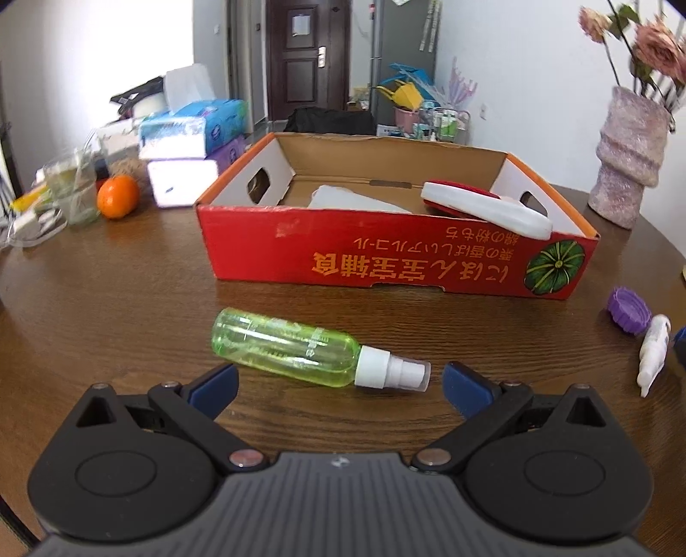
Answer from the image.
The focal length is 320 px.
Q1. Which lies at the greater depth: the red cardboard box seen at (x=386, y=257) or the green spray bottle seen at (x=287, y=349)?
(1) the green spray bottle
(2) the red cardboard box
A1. 2

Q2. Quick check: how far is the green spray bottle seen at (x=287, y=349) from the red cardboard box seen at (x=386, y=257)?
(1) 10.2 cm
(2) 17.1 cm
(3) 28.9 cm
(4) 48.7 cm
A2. 1

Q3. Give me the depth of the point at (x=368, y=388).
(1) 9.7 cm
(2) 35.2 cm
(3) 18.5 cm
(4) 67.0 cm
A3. 3

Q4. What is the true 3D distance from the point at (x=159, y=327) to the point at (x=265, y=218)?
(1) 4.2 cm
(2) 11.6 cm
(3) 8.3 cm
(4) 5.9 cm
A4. 2

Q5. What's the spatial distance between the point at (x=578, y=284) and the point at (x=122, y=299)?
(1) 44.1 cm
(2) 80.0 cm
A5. 1

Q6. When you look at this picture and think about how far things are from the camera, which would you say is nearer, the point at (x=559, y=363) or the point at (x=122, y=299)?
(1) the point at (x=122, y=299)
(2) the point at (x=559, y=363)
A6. 2

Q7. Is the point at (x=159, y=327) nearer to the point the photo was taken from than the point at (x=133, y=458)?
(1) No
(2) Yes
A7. 1

